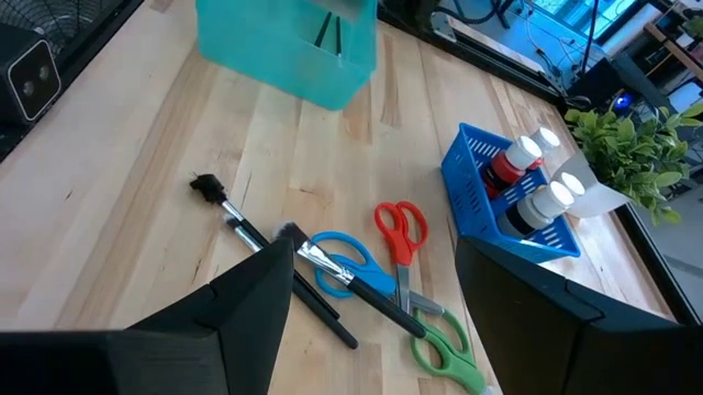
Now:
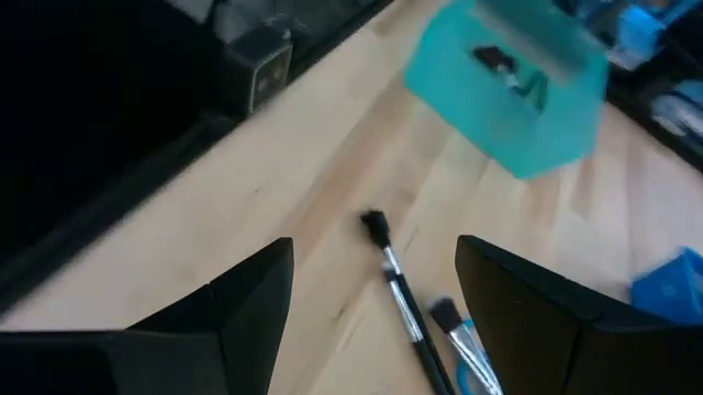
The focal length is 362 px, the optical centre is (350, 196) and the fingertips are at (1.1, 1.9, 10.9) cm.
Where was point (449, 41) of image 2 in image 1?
[232, 1]
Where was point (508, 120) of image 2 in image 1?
[309, 63]
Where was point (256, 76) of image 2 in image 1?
[12, 79]
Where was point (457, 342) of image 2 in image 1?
[307, 253]
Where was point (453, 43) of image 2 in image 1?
[236, 2]
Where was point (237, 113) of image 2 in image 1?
[14, 126]
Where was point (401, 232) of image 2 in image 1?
[235, 184]
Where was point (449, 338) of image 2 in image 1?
[300, 252]
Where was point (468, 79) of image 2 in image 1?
[263, 34]
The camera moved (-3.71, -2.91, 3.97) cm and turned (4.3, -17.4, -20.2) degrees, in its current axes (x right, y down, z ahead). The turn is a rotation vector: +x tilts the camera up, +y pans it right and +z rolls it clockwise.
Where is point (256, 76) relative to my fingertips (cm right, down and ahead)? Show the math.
In image 1: (12, 79)
Lens distortion: small
Corrected for the turn = (12, 79) rotated by (-4.3, 17.4, 20.2) degrees = (221, 55)
Shift in x = 221 - 256 = -35 px
Pixels from centre = 221 - 350 = -129 px
Depth = (focal length · move right - pixels from centre · move ahead) / shift = (362 · (-3.71) - (-129) · 3.97) / (-35) = (-1343.02 - (-512.13)) / (-35) = -830.89 / (-35) = 23.7 cm
Right of the camera = (x - centre x) · depth / focal length = (256 - 350) · 23.7 / 362 = -6.2 cm
Down from the camera = (y - centre y) · depth / focal length = (76 - 196) · 23.7 / 362 = -7.9 cm
Offset = (right, down, depth) - fingertips = (-6.2, -7.9, 23.7) - (1.1, 1.9, 10.9) = (-7.3, -9.8, 12.8) cm
Between the fingers? no
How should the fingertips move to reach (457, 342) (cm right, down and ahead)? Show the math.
In image 1: (307, 253)
Lens distortion: small
Corrected for the turn = (307, 253) rotated by (-4.3, 17.4, 20.2) degrees = (393, 282)
Shift in x = 393 - 457 = -64 px
Pixels from centre = 393 - 350 = 43 px
Depth = (focal length · move right - pixels from centre · move ahead) / shift = (362 · (-3.71) - 43 · 3.97) / (-64) = (-1343.02 - 170.71) / (-64) = -1513.73 / (-64) = 23.7 cm
Right of the camera ≈ 7.0 cm
Down from the camera ≈ 9.7 cm
Offset = (right, down, depth) - fingertips = (7.0, 9.7, 23.7) - (1.1, 1.9, 10.9) = (5.9, 7.8, 12.8) cm
Between the fingers? no
